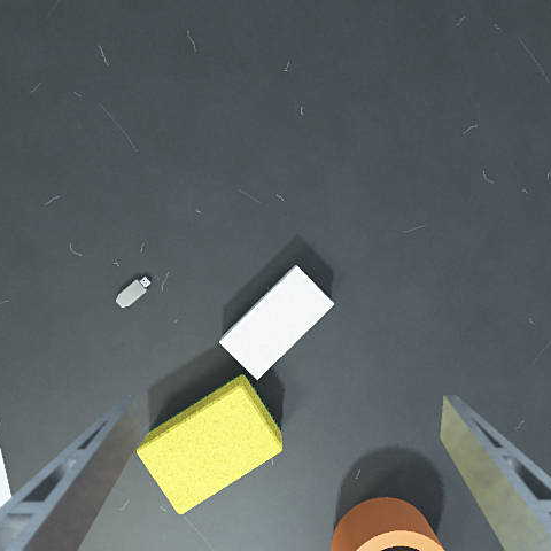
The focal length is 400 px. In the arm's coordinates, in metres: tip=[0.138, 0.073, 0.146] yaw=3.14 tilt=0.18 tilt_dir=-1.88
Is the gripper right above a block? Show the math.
Block: at (276, 321)
Spot straight below the gripper: (273, 310)
Gap right in the image ≈ 0.002 m
Gap up in the image ≈ -0.010 m
Image right, in the arm's axes = (cos(yaw), sin(yaw)) = (cos(3.14), sin(3.14)) = (-1.000, 0.002)
Image up, in the arm's axes = (-sin(yaw), cos(yaw)) = (-0.002, -1.000)
Move = gap right * image right + gap up * image up = 0.002 * (-1.000, 0.002) + (-0.010) * (-0.002, -1.000) = (-0.002, 0.010) m
Target = tip + move = (0.138, 0.073) + (-0.002, 0.010) = (0.136, 0.083) m
Length of the move = sqrt((-0.002)^2 + 0.010^2) = 0.010 m
Lined up (within 0.02 m)? 0.010 < 0.02, so yes
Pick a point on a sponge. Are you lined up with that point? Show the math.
Sponge: at (211, 443)
Spot straight below the gripper: (273, 310)
Gap right in the image ≈ -0.055 m
Gap up in the image ≈ -0.112 m
Image right, in the arm's axes = (cos(yaw), sin(yaw)) = (cos(3.14), sin(3.14)) = (-1.000, 0.002)
Image up, in the arm's axes = (-sin(yaw), cos(yaw)) = (-0.002, -1.000)
Move = gap right * image right + gap up * image up = -0.055 * (-1.000, 0.002) + (-0.112) * (-0.002, -1.000) = (0.055, 0.112) m
Target = tip + move = (0.138, 0.073) + (0.055, 0.112) = (0.193, 0.185) m
Length of the move = sqrt(0.055^2 + 0.112^2) = 0.125 m
Lined up (within 0.02 m)? 0.125 >= 0.02, so no
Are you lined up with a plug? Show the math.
Plug: at (132, 292)
Spot straight below the gripper: (273, 310)
Gap right in the image ≈ -0.129 m
Gap up in the image ≈ 0.016 m
Image right, in the arm's axes = (cos(yaw), sin(yaw)) = (cos(3.14), sin(3.14)) = (-1.000, 0.002)
Image up, in the arm's axes = (-sin(yaw), cos(yaw)) = (-0.002, -1.000)
Move = gap right * image right + gap up * image up = -0.129 * (-1.000, 0.002) + 0.016 * (-0.002, -1.000) = (0.129, -0.016) m
Target = tip + move = (0.138, 0.073) + (0.129, -0.016) = (0.267, 0.057) m
Length of the move = sqrt(0.129^2 + (-0.016)^2) = 0.130 m
Lined up (within 0.02 m)? 0.130 >= 0.02, so no
